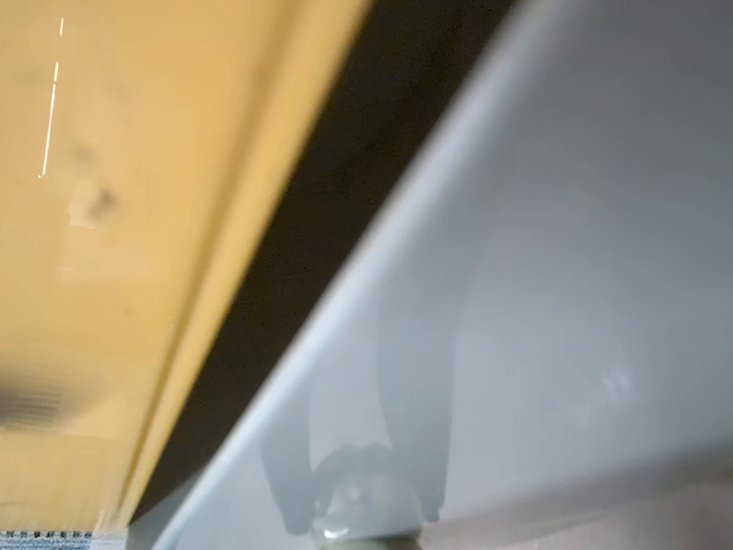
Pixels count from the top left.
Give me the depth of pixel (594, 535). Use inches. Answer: 4.4 inches
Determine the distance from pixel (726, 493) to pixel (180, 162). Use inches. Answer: 4.3 inches
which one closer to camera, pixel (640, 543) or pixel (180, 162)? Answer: pixel (180, 162)
